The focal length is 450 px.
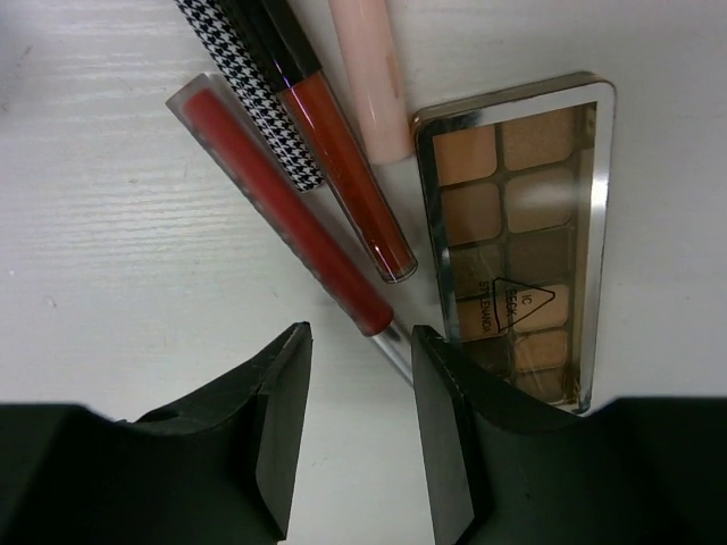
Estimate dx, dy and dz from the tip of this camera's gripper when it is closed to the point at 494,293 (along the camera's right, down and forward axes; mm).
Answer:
(45, -13, 0)

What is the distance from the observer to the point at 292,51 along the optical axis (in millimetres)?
105

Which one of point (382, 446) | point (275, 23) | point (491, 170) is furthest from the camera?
point (382, 446)

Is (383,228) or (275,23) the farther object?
(383,228)

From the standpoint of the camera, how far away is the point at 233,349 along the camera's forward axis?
6.68 inches

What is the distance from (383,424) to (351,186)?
4.52 inches

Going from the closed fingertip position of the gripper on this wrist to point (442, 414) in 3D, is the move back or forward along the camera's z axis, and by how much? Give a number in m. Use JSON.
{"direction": "back", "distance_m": 0.061}

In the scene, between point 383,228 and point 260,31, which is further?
point 383,228

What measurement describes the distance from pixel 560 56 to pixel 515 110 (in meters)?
0.019

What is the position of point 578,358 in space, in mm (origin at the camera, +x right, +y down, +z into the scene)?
(82, 33, 167)

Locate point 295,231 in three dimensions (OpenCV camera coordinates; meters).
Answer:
(-0.019, -0.012, 0.131)

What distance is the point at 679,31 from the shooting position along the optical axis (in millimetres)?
111

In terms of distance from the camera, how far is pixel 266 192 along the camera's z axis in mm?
124

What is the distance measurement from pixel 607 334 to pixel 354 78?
13.1cm

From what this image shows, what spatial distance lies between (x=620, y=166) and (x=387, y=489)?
18.0 centimetres

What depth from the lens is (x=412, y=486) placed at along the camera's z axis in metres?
0.222

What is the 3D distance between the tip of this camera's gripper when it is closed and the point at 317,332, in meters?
0.023

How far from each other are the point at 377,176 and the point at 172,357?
0.349ft

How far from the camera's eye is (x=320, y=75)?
0.362 feet

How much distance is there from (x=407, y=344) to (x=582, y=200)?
2.96 inches

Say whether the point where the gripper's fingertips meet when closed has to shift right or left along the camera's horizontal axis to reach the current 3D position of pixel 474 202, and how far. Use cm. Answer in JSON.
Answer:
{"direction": "right", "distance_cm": 3.3}

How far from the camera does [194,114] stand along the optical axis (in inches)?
4.46

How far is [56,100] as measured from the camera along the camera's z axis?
11.9 cm

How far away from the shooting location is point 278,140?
0.119 metres

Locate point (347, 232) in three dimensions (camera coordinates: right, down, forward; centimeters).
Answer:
(-0.4, -1.2, 14.2)

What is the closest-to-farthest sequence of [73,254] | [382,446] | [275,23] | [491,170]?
[275,23] → [491,170] → [73,254] → [382,446]
